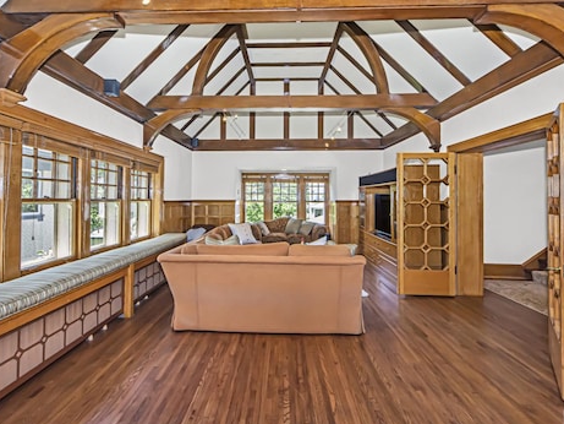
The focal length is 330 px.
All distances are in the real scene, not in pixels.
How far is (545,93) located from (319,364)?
11.1 feet

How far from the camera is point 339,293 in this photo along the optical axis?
3343 millimetres

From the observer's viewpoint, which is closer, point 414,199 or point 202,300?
point 202,300

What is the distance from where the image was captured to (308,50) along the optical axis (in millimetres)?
6188

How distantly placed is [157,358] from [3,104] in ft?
8.29

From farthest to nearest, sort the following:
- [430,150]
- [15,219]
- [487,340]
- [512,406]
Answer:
[430,150]
[487,340]
[15,219]
[512,406]

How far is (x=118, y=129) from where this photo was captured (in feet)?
15.3

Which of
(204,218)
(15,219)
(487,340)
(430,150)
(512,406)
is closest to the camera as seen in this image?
(512,406)

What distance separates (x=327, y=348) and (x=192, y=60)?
4443 mm

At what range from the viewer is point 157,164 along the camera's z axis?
6.17m

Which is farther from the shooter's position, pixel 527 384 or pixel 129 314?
pixel 129 314

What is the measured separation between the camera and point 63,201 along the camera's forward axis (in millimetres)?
3704

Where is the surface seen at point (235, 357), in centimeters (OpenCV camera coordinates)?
(-42, 128, 302)

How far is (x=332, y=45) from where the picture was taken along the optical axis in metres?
5.72

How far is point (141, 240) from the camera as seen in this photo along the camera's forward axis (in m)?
5.71

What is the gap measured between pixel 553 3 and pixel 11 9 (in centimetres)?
413

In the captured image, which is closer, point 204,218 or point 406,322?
point 406,322

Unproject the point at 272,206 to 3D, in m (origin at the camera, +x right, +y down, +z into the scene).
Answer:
(-0.28, -0.18, 9.07)

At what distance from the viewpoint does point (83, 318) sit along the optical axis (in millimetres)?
3285

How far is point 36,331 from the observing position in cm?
267

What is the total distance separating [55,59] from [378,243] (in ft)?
19.4

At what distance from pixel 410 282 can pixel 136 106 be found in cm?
488

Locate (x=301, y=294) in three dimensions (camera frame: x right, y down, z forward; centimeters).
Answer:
(19, 81, 337)
